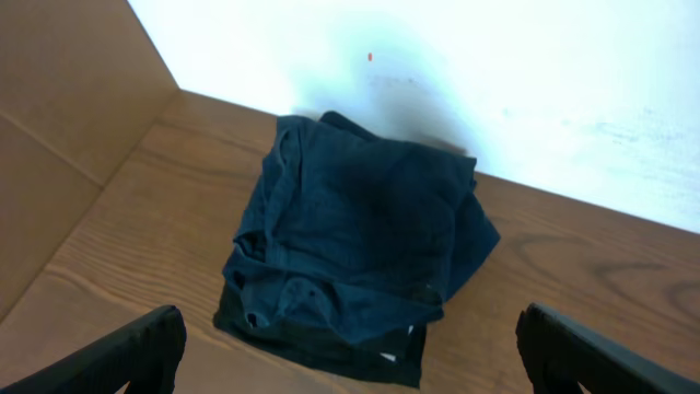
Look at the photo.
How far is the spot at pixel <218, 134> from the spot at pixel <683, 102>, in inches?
23.9 in.

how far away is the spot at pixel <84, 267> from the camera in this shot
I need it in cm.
49.0 cm.

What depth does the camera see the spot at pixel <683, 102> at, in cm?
35.1 cm.

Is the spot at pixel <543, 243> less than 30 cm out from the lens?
No.

